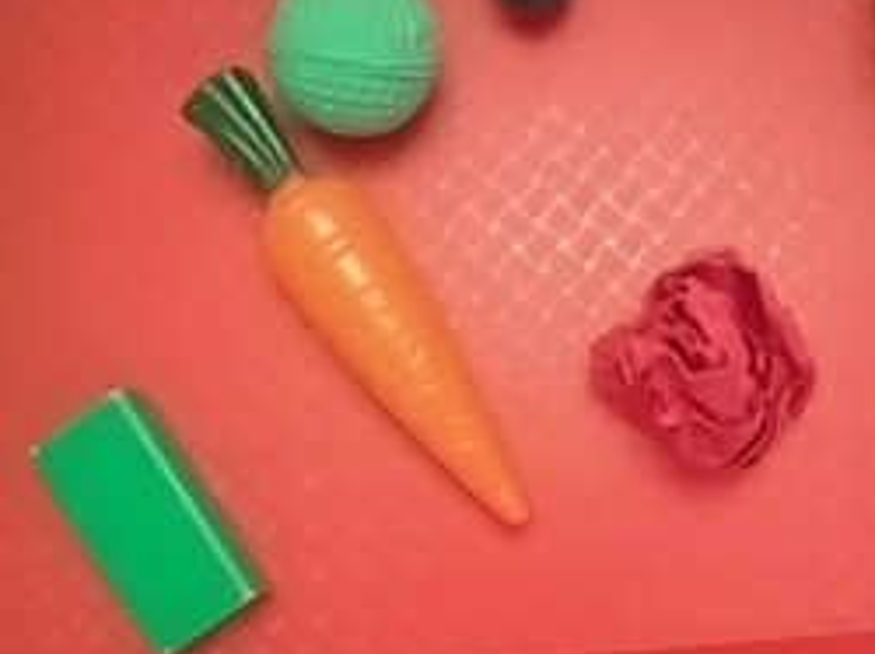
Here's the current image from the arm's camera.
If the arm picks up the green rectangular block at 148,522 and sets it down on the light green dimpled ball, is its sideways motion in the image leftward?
no
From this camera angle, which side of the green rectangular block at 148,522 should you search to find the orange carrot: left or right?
right
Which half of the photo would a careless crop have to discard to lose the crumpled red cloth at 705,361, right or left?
right
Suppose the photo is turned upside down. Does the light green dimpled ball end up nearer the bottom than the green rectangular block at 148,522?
yes
